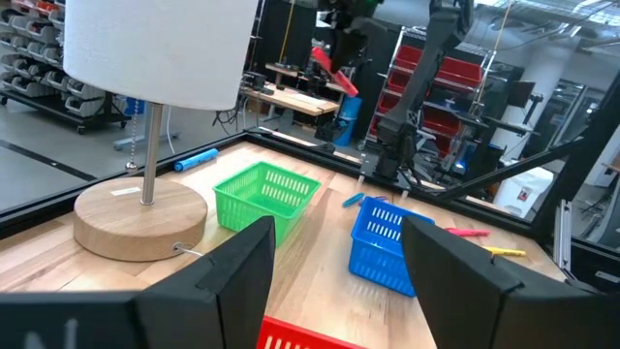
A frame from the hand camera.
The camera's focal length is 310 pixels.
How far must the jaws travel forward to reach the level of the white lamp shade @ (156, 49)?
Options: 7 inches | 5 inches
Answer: 7 inches
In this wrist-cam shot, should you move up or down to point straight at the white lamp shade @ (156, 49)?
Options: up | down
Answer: up
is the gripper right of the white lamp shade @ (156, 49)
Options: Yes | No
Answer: Yes
